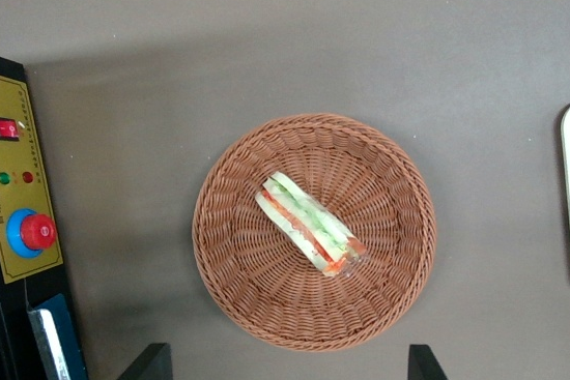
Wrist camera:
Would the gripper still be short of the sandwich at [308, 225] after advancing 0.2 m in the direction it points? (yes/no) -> Yes.
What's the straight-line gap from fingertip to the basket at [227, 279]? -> ~0.37 m.
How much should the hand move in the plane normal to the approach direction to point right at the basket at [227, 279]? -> 0.11 m left, 0.08 m down.
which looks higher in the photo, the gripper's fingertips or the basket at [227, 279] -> The basket at [227, 279].
